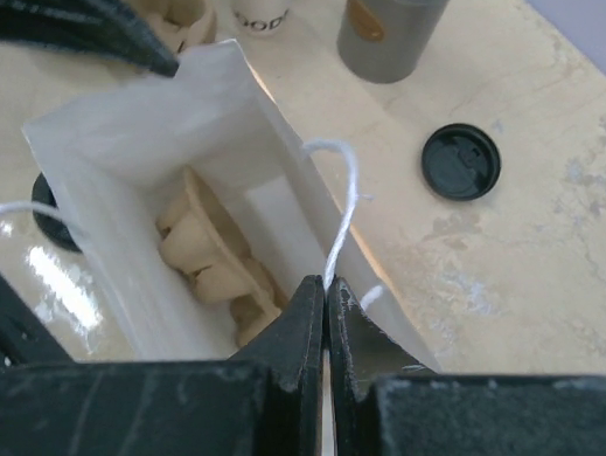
**how far away is point x=293, y=282 from the camera in this shot
Tell me briefly.**
About 46.5 centimeters from the camera.

**From this vantage point, how far off is point x=382, y=70? Tell me briefly.**
I'd say 53.0 centimeters.

**how far away is point x=492, y=387 from the camera in this shot
Tell me briefly.**
3.2 centimeters.

**Can you tell how far point x=283, y=46 is from the camera? Tell me briefly.**
The depth is 55.6 centimeters.

**does the camera sit more than 30 centimeters from point x=497, y=267**
yes

**Estimate the camera's range to point x=492, y=116. Tell me briefly.**
The depth is 55.6 centimeters.

**Estimate depth: point x=43, y=336. Tell me briefly.**
Estimated at 45.4 centimeters.

